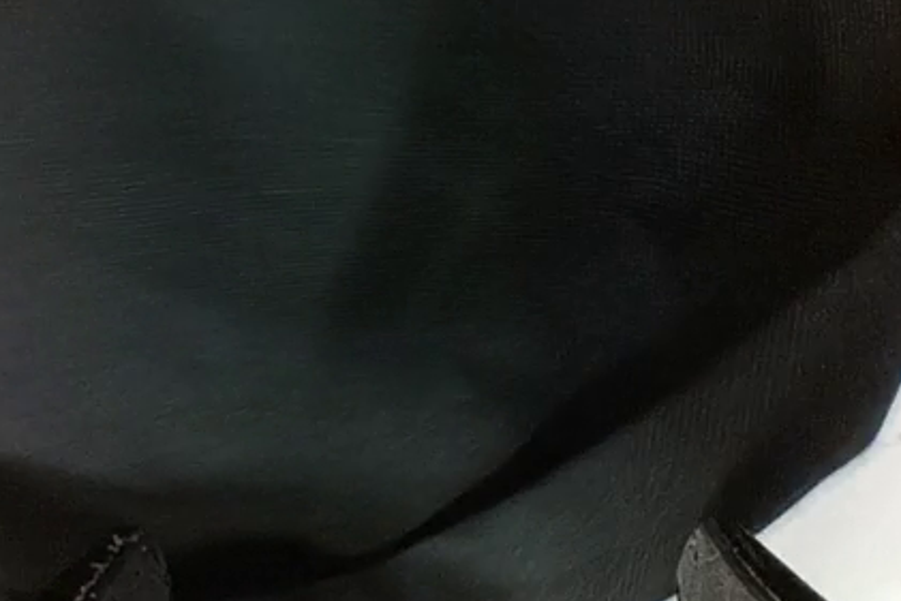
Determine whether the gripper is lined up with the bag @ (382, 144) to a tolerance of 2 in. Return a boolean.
True
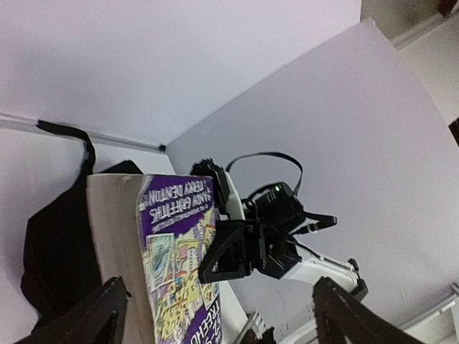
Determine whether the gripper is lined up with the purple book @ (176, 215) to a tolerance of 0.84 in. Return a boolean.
False
